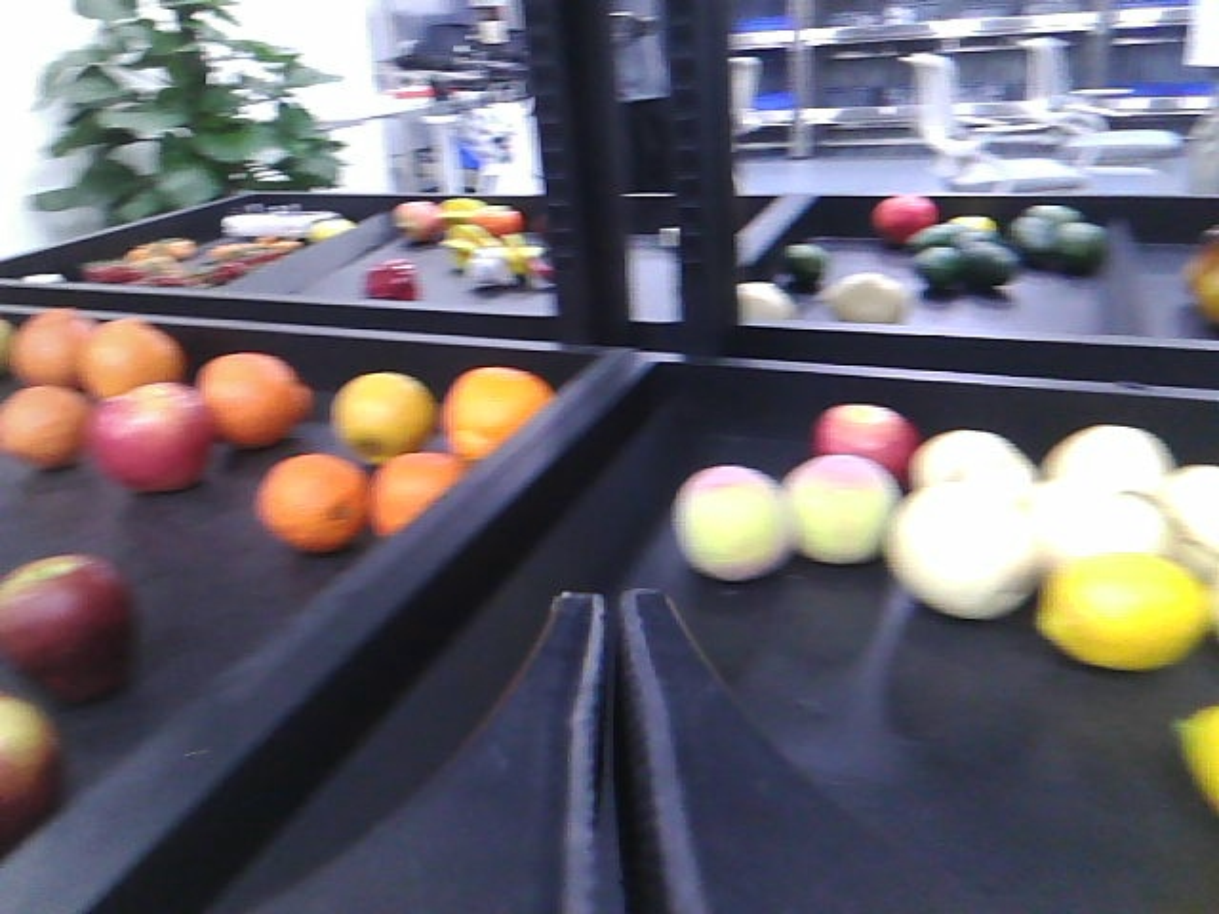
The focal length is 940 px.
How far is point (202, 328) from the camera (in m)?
1.08
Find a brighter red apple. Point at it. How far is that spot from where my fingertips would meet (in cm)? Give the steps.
Where the fingertips would meet: at (606, 663), depth ~ 12.0 cm
Brighter red apple: at (149, 433), depth ~ 79.7 cm
Forward = object depth - fingertip depth = 79.7 - 12.0 = 67.7 cm
Right of the fingertips ~ -38.3 cm
Down from the fingertips ~ -2.6 cm
Distance = sqrt(forward**2 + right**2 + down**2) = sqrt(67.7**2 + (-38.3)**2 + (-2.6)**2) = 77.8 cm
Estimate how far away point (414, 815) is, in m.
0.07
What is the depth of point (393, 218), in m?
1.85
